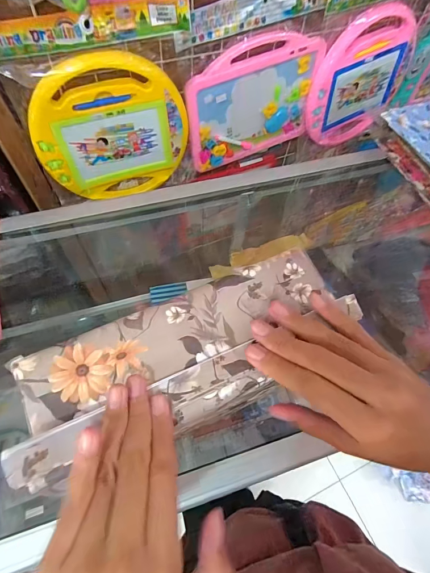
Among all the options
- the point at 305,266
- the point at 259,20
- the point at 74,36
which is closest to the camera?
the point at 305,266

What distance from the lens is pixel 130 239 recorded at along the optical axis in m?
0.91

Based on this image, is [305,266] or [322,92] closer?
[305,266]

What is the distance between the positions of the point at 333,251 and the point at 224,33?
17.12 inches

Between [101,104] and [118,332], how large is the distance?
0.50 m

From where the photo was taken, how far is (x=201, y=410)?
0.622 feet

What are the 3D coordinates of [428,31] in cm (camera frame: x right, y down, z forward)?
(46.4, -55.4, 72.2)

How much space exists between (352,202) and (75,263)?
91.4cm

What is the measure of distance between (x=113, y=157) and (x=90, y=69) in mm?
149

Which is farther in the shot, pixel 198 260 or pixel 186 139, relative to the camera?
pixel 198 260

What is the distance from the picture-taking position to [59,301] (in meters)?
0.90

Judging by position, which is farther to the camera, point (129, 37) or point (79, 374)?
point (129, 37)

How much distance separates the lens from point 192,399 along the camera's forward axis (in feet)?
0.61

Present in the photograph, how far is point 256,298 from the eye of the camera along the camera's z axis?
22.2 centimetres

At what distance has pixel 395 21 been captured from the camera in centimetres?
66.6

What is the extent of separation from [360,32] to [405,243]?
0.42m

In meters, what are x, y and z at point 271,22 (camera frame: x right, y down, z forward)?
(0.098, -0.455, 0.573)

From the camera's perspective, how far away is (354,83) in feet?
2.39

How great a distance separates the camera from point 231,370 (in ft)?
0.65

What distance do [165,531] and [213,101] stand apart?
0.69m

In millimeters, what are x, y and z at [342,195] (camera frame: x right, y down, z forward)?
(430, -307, 1094)

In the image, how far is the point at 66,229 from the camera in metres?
0.82

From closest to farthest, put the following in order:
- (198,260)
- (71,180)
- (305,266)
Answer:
(305,266), (71,180), (198,260)
